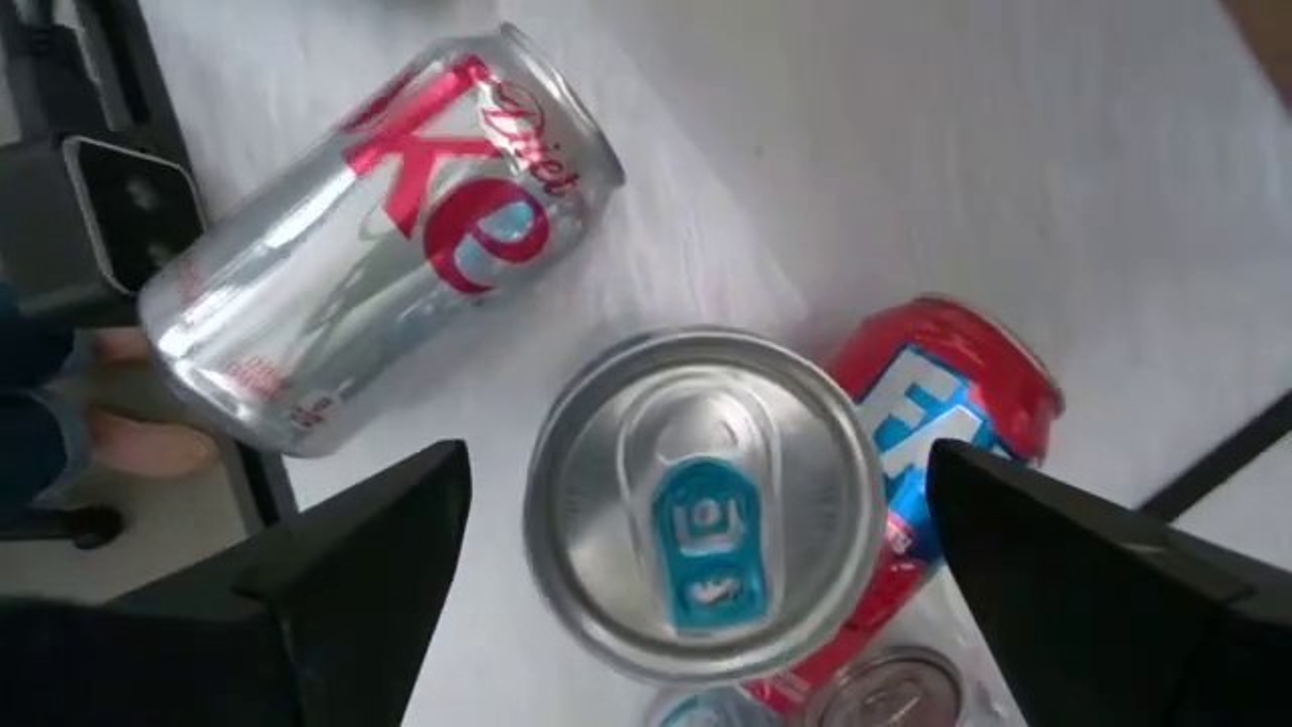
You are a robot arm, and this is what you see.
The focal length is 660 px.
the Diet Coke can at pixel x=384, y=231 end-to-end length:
12.0 cm
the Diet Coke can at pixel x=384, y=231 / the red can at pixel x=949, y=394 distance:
14.4 cm
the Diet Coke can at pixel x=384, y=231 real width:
5.2 cm
